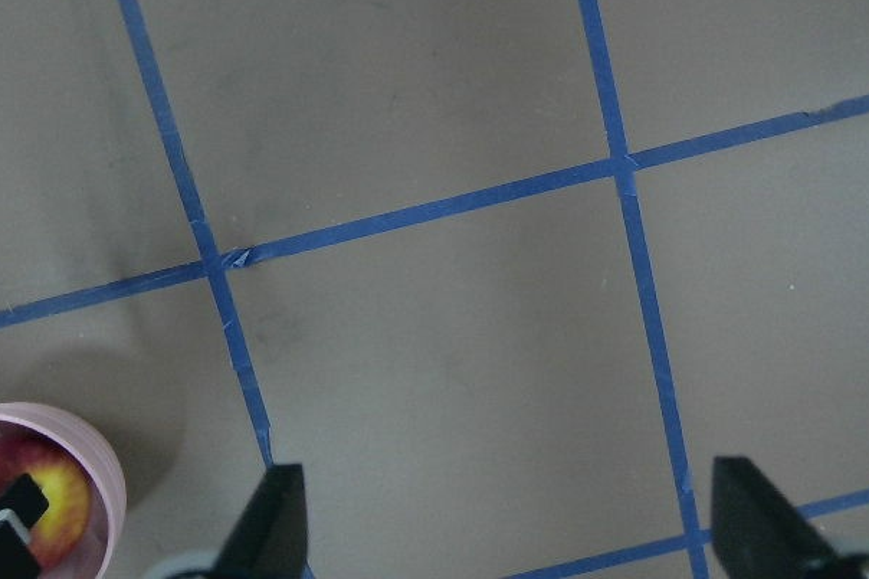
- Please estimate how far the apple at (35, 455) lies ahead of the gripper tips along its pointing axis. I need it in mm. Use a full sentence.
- Only counting the approach direction, the apple at (35, 455) is forward of the fingertip plane by 176 millimetres.
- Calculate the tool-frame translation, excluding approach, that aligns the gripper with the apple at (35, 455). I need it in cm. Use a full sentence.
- Aligning the claw with the apple at (35, 455) in the gripper's frame takes 23.2 centimetres to the left and 7.6 centimetres down.
